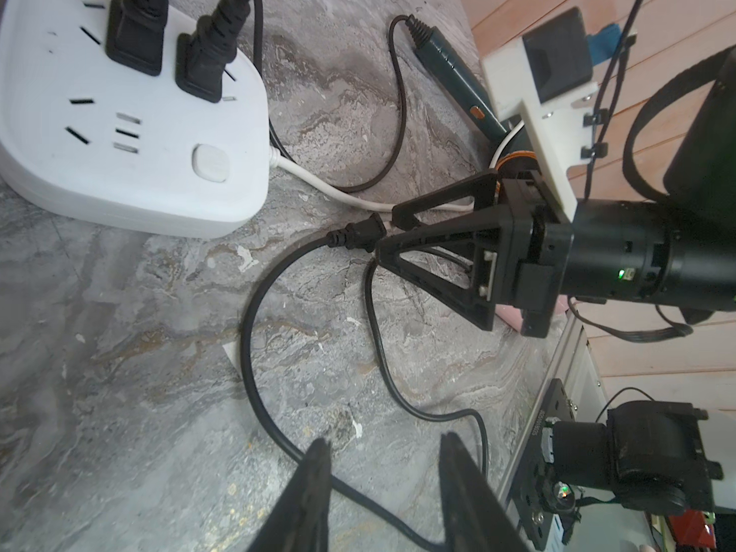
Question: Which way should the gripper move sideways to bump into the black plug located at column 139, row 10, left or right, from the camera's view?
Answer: Left

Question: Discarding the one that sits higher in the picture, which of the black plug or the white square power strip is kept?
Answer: The white square power strip

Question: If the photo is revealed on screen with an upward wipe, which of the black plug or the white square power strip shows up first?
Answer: The white square power strip

